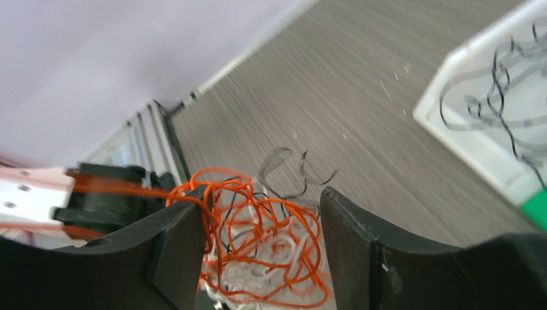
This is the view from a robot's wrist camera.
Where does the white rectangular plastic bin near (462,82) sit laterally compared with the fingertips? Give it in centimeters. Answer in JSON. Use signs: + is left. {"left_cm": -17.8}
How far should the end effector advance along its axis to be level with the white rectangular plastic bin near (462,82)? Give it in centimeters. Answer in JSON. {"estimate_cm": 13.1}
